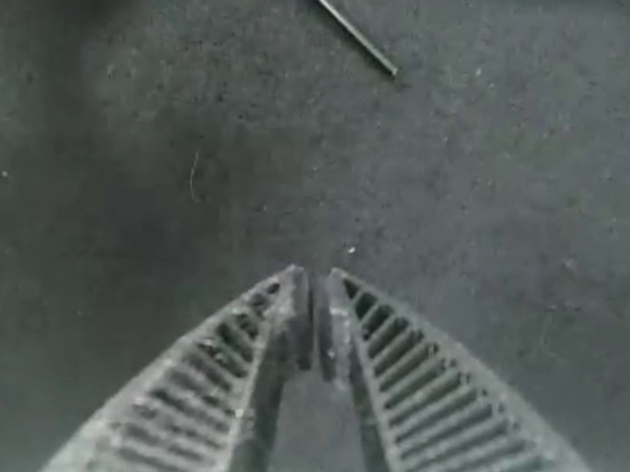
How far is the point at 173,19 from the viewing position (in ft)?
0.719

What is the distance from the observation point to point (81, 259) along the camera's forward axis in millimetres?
208

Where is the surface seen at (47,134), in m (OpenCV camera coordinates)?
(-0.078, -0.030, 0.214)

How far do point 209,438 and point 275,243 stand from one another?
0.379 feet

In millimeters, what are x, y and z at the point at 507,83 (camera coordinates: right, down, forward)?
(59, -47, 213)

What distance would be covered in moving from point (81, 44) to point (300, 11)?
0.067 m

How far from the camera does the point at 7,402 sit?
202 millimetres

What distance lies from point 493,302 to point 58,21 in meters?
0.156

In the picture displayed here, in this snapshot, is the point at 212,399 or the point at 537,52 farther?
the point at 537,52

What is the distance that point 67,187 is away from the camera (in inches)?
8.33

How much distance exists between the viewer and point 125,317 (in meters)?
0.205

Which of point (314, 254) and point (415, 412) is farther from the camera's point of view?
point (314, 254)

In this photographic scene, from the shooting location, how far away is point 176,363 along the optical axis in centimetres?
10.6

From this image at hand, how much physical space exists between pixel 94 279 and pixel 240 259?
4.1cm

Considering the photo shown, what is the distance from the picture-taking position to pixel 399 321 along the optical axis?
118 mm

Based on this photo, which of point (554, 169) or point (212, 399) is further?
point (554, 169)

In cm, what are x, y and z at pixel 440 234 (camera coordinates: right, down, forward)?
(3.7, 0.0, 20.6)

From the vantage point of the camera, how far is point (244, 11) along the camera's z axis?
0.718ft

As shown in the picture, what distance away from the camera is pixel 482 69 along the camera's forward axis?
21.3 cm

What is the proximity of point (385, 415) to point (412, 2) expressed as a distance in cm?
15.6

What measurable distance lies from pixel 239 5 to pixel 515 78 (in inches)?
3.49
